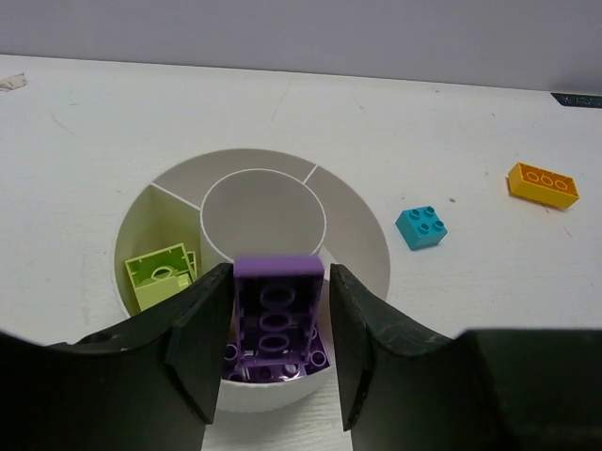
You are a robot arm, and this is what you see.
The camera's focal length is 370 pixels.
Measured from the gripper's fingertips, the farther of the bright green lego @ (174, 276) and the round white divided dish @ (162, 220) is the round white divided dish.
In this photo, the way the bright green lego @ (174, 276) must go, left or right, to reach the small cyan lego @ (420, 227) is right.
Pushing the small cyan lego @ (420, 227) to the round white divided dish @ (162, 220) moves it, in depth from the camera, closer
